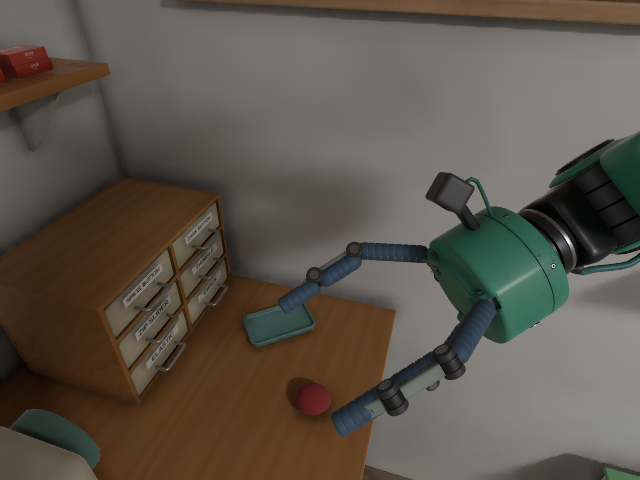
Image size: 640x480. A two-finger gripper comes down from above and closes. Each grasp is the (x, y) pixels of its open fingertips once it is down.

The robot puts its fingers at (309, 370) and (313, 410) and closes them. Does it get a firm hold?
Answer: No

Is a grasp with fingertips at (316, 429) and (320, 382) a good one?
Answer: Yes

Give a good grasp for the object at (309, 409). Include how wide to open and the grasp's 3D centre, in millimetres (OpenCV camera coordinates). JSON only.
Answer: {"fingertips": [[289, 404], [336, 404]], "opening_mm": 76, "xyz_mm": [-11, 265, 658]}

